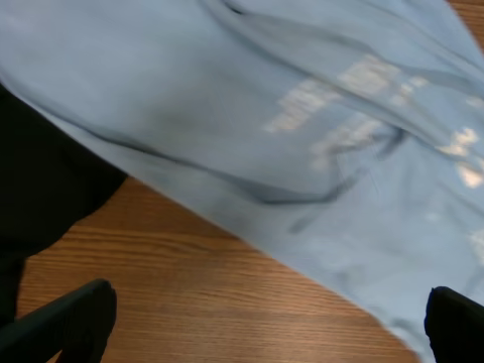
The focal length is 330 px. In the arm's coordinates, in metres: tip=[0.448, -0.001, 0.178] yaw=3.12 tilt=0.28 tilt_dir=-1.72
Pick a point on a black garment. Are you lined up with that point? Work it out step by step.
Black garment: pixel (31, 182)
Spot straight below the gripper: (264, 183)
Offset right in the picture ≈ -0.175 m
Offset up in the picture ≈ 0.005 m
Picture right, in the arm's axes = (cos(yaw), sin(yaw)) = (cos(3.12), sin(3.12)) = (-1.000, 0.022)
Picture up, in the arm's axes = (-sin(yaw), cos(yaw)) = (-0.022, -1.000)
Move = offset right × picture right + offset up × picture up = -0.175 × (-1.000, 0.022) + 0.005 × (-0.022, -1.000) = (0.175, -0.009) m
New position = tip + move = (0.448, -0.001) + (0.175, -0.009) = (0.623, -0.010) m
Distance to move = √(0.175² + (-0.009)²) = 0.175 m
Lined up (within 0.02 m)? 0.175 ≥ 0.02, so no
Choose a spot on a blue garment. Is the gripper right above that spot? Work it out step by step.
Blue garment: pixel (320, 117)
Spot straight below the gripper: (264, 183)
Offset right in the picture ≈ 0.045 m
Offset up in the picture ≈ 0.055 m
Picture right, in the arm's axes = (cos(yaw), sin(yaw)) = (cos(3.12), sin(3.12)) = (-1.000, 0.022)
Picture up, in the arm's axes = (-sin(yaw), cos(yaw)) = (-0.022, -1.000)
Move = offset right × picture right + offset up × picture up = 0.045 × (-1.000, 0.022) + 0.055 × (-0.022, -1.000) = (-0.046, -0.054) m
New position = tip + move = (0.448, -0.001) + (-0.046, -0.054) = (0.402, -0.055) m
Distance to move = √((-0.046)² + (-0.054)²) = 0.071 m
Lined up (within 0.02 m)? 0.071 ≥ 0.02, so no
